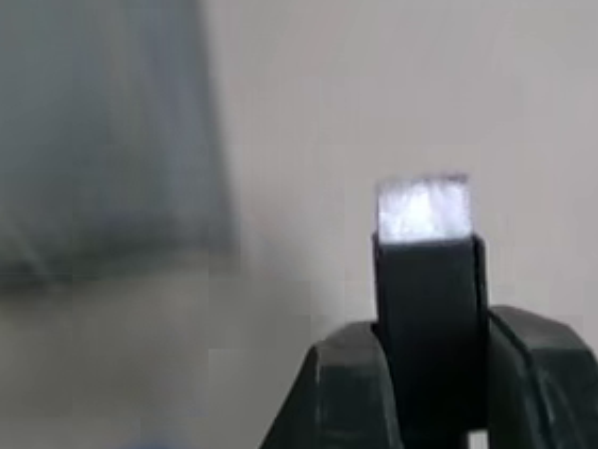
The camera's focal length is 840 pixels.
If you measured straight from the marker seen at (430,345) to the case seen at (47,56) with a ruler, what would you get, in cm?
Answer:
roughly 10.7cm
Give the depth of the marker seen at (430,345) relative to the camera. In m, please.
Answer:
roughly 0.096m
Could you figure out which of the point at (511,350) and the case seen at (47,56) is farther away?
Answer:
the case seen at (47,56)
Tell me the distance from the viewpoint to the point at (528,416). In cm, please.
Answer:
roughly 7.5cm
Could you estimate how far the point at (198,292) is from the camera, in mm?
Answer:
roughly 159mm
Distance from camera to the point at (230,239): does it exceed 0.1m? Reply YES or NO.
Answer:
YES
